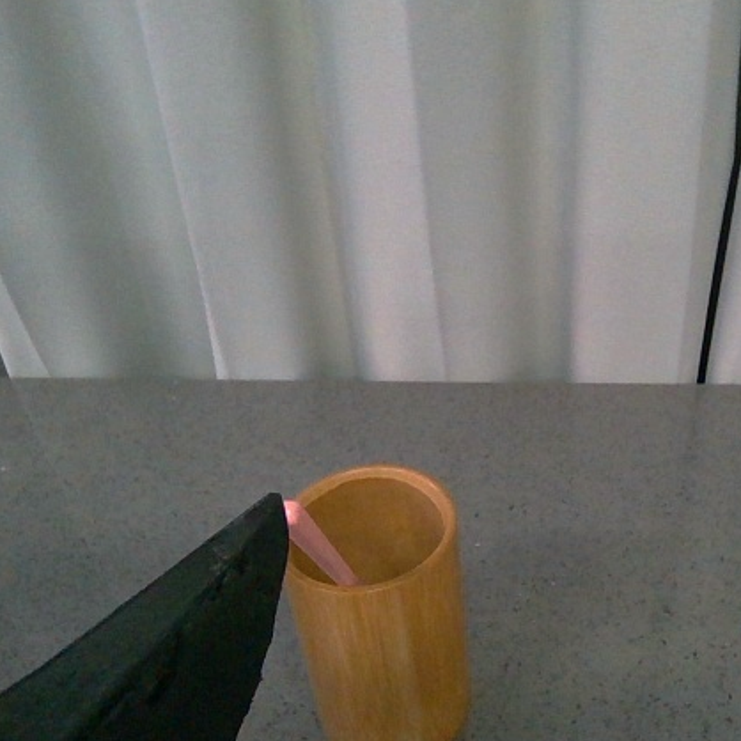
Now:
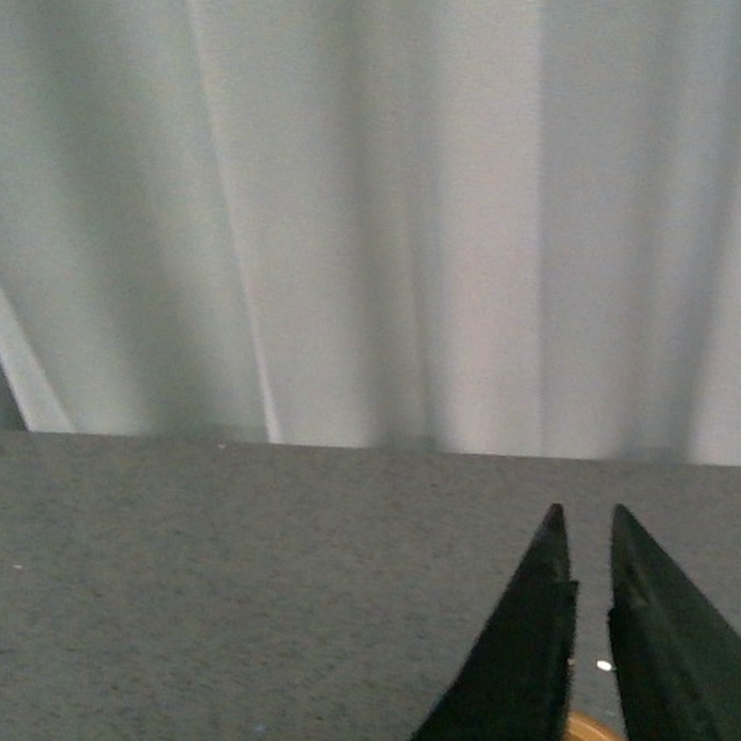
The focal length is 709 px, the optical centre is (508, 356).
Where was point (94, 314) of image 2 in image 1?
[65, 270]
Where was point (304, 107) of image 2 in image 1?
[231, 86]
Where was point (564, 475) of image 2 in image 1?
[463, 398]
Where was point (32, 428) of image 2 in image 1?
[12, 374]
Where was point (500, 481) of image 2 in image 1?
[411, 398]
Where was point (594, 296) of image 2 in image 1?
[477, 237]
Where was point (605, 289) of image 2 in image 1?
[486, 231]
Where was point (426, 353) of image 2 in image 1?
[347, 296]
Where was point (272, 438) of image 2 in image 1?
[219, 375]
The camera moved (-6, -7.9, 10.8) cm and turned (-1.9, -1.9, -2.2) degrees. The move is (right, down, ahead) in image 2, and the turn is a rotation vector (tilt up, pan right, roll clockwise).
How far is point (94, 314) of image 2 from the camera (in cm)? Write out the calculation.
Match in image 1: (65, 270)
Lens distortion: small
With the camera's turn undone = (65, 270) rotated by (1.9, 1.9, 2.2) degrees = (99, 232)
Parallax in y = 232 - 314 = -82 px
Pixels from centre = 232 - 356 = -124 px
Depth = (focal length * move down - pixels from centre * move ahead) / parallax = (709 * (-7.9) - (-124) * 10.8) / (-82) = (-5601.1 - (-1339.2)) / (-82) = -4261.9 / (-82) = 52.0 cm
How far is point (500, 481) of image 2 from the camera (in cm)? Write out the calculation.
Match in image 1: (411, 398)
Lens distortion: small
With the camera's turn undone = (411, 398) rotated by (1.9, 1.9, 2.2) degrees = (434, 371)
Parallax in y = 371 - 481 = -110 px
Pixels from centre = 371 - 356 = 15 px
Depth = (focal length * move down - pixels from centre * move ahead) / parallax = (709 * (-7.9) - 15 * 10.8) / (-110) = (-5601.1 - 162) / (-110) = -5763.1 / (-110) = 52.4 cm
